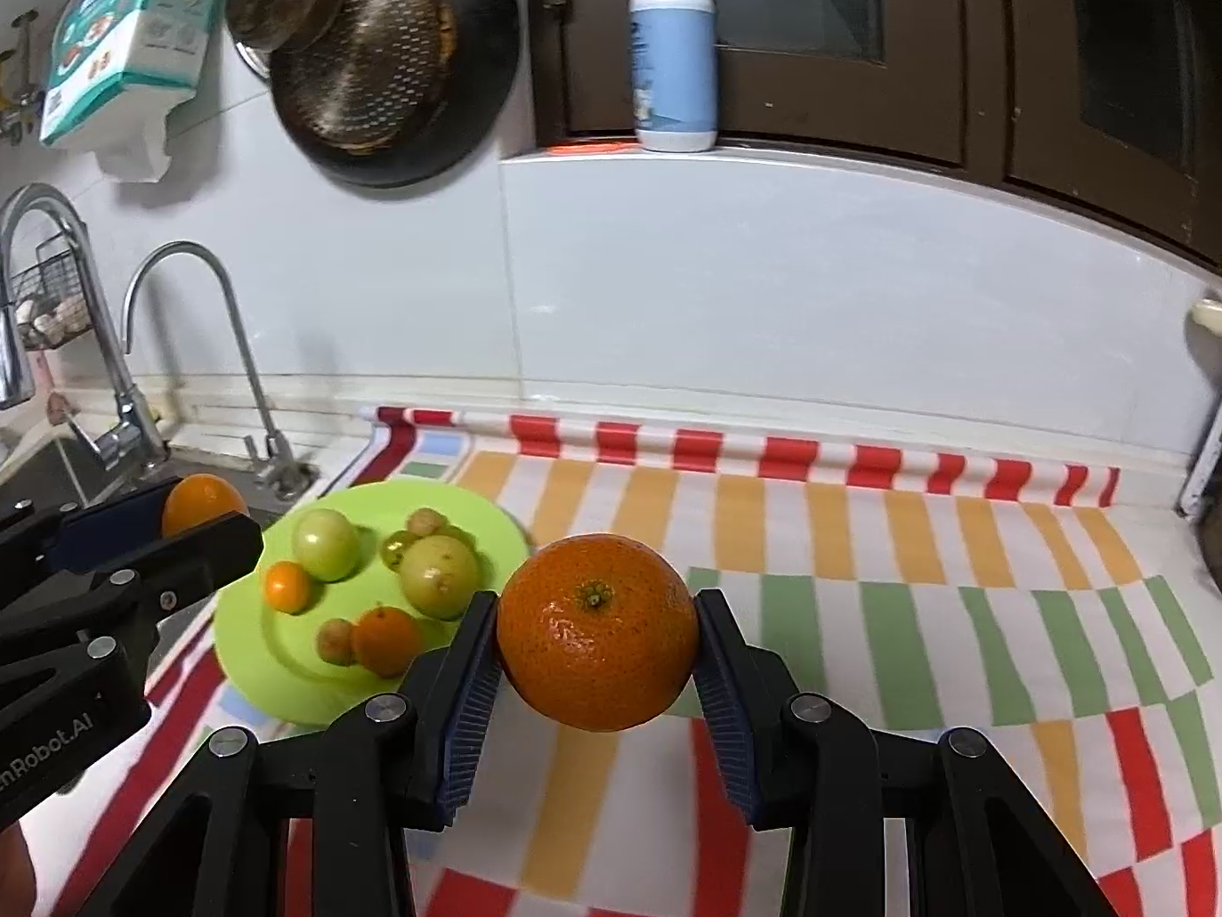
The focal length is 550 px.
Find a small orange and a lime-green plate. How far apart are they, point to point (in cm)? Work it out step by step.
Small orange: pixel (595, 613), depth: about 9.6 cm
Lime-green plate: pixel (269, 658), depth: about 27.3 cm
Difference across the image: about 21.8 cm
Depth difference = 27.3 - 9.6 = 17.7 cm
Total distance = sqrt(difference across the image^2 + depth difference^2) = sqrt(21.8^2 + 17.7^2) = 28.1 cm
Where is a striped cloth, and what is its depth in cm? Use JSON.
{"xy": [600, 866], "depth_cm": 19.3}
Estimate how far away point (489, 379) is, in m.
0.47
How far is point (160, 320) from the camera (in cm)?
52.0
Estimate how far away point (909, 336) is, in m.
0.36
